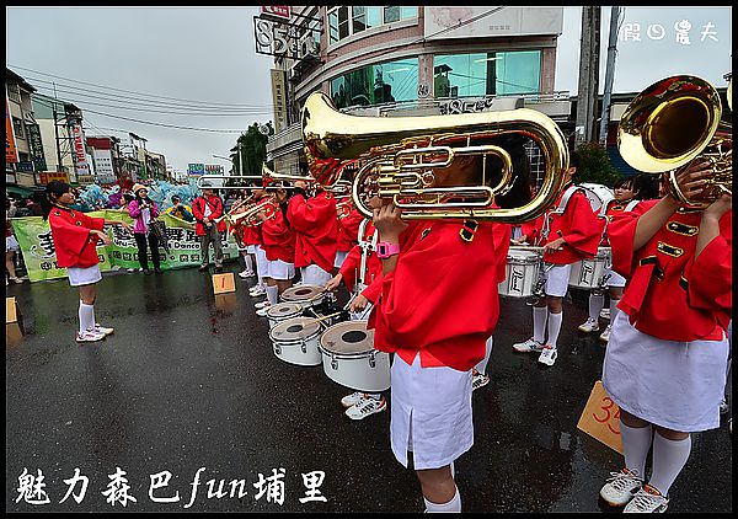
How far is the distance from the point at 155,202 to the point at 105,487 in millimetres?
10930

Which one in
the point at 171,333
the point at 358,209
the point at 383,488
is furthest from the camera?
the point at 171,333

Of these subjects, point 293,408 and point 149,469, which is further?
point 293,408

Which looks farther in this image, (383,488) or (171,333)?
(171,333)

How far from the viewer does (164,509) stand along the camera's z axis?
2.39 metres

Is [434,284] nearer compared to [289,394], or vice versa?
[434,284]

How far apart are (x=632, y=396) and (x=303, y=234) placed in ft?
12.4

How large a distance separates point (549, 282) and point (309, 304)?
262 centimetres

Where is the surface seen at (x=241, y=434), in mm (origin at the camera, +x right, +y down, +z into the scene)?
(-1060, 1459, 3057)

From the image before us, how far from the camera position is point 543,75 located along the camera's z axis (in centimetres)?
1717

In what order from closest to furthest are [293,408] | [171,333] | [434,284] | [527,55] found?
1. [434,284]
2. [293,408]
3. [171,333]
4. [527,55]

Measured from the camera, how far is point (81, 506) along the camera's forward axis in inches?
96.0

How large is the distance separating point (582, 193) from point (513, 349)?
6.39 feet

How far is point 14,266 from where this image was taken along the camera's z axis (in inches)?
355

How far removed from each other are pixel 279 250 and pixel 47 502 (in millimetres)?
3511

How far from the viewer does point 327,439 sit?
2963mm

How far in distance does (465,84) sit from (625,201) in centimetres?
1586

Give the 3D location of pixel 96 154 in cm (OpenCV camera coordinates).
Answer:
(-3881, -1498, 5231)

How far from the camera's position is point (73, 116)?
39.0 m

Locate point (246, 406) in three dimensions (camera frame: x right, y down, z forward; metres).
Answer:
(-1.16, 1.39, 3.47)

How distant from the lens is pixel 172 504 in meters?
2.42

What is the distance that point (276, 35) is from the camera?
23547 millimetres

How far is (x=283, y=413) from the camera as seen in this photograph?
11.0 ft
